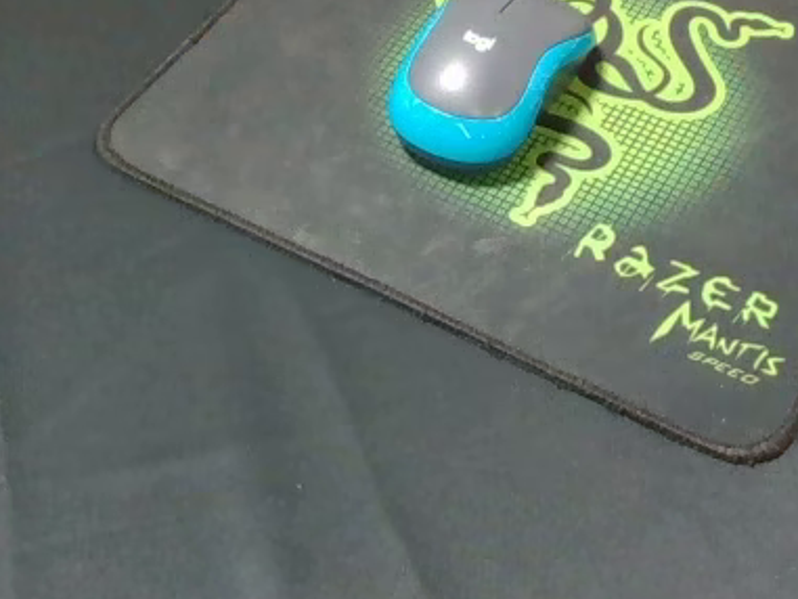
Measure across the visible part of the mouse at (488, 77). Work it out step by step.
Actual size ≈ 5.1 cm
Opposite edges: (422, 30), (540, 114)
Apparent size = √((540 − 422)² + (114 − 30)²) = 145 px
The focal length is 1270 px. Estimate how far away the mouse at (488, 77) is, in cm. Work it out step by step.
Distance = focal length × actual size / apparent size = 1270 × 5.1 / 145 = 44.7 cm
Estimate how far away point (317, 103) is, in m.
0.48
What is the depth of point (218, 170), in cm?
46.5
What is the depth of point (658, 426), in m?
0.41
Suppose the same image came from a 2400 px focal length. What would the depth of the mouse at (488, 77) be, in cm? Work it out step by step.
Distance = focal length × actual size / apparent size = 2400 × 5.1 / 145 = 84.4 cm
